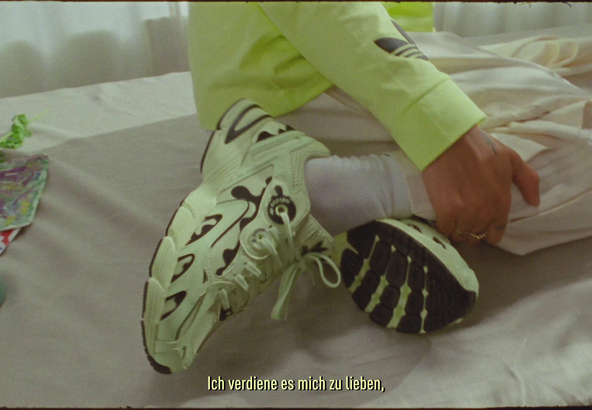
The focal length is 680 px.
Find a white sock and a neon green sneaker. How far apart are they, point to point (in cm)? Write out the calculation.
White sock: pixel (356, 191), depth ≈ 66.7 cm
Neon green sneaker: pixel (234, 235), depth ≈ 63.6 cm
Gap across the image ≈ 12.5 cm
Depth gap = 66.7 − 63.6 = 3.1 cm
Total distance = √(gap across the image² + depth gap²) = √(12.5² + 3.1²) = 12.9 cm
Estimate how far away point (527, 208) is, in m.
0.685
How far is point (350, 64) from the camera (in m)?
0.672
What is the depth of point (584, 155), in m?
0.687
